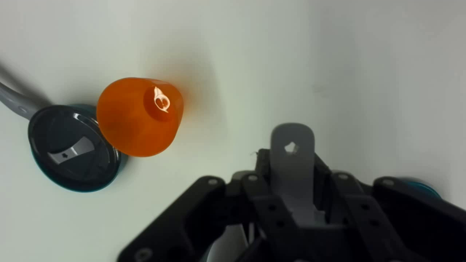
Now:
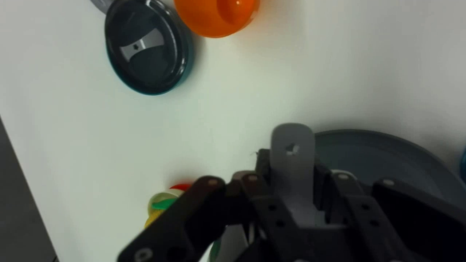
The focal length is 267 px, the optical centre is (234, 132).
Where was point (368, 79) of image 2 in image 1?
hidden
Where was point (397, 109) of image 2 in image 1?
hidden
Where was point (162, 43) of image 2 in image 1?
[92, 148]
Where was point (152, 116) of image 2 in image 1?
[91, 204]
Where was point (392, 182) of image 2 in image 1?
on the gripper
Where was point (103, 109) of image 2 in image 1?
[36, 202]
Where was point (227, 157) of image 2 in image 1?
hidden
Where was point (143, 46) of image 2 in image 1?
[74, 152]
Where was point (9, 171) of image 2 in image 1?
out of view
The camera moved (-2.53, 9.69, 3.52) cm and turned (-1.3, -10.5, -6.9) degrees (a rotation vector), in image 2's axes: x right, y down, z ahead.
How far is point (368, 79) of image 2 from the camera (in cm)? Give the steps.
In image 1: hidden, so can't triangulate
Depth: about 29.1 cm
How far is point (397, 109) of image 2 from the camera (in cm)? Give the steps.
In image 1: hidden, so can't triangulate
Depth: about 29.1 cm
